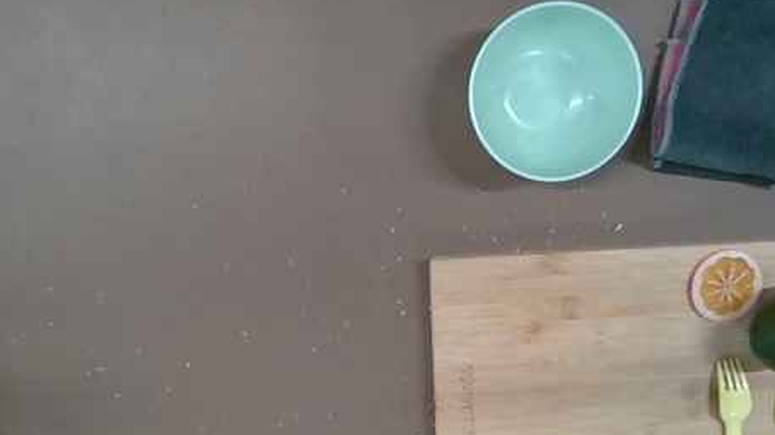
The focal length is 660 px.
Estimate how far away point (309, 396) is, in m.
0.56
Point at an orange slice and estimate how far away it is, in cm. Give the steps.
Pixel: (728, 282)
Edges: (690, 285), (762, 285)
Size in pixels = 762 - 690 = 72 px
Physical size ≈ 5.7 cm
Depth = focal length * physical size / size in pixels = 660 * 5.7 / 72 = 52.2 cm
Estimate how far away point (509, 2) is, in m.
0.49
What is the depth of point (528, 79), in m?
0.49
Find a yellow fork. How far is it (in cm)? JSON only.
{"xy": [734, 401], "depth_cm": 52.9}
